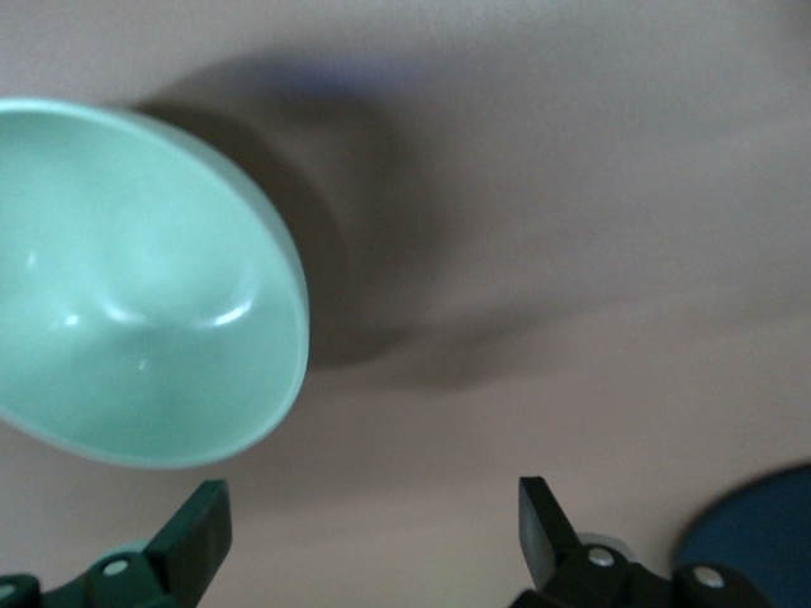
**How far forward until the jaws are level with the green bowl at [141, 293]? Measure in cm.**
5.4 centimeters.

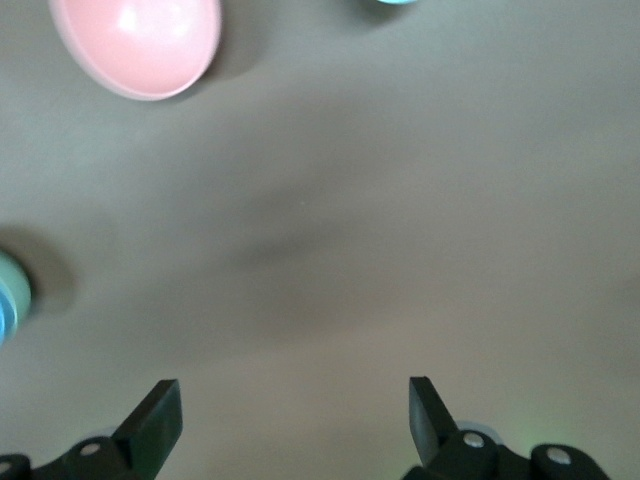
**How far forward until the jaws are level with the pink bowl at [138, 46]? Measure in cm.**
22.0 centimeters.

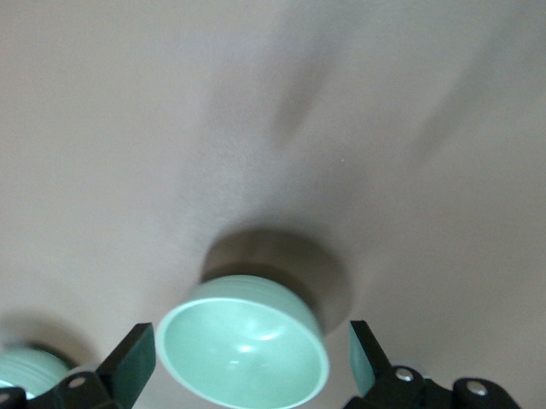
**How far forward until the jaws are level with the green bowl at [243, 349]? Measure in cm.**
11.8 centimeters.

